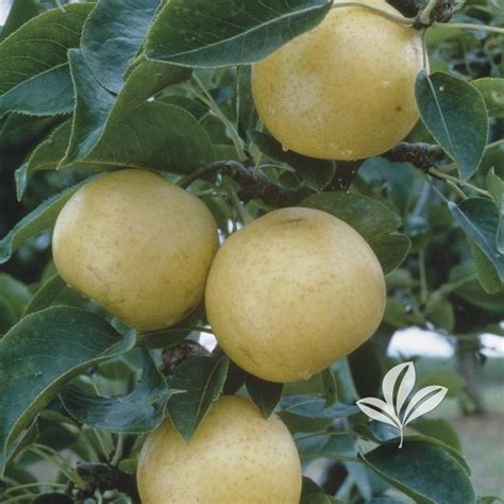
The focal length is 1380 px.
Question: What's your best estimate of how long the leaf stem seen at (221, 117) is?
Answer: 4.7 cm

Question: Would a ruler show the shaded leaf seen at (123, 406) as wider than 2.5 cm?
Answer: yes

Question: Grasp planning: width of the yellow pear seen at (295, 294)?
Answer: 7.6 cm

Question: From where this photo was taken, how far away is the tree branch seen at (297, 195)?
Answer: 67.8 cm

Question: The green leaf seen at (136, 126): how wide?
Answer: 6.1 cm

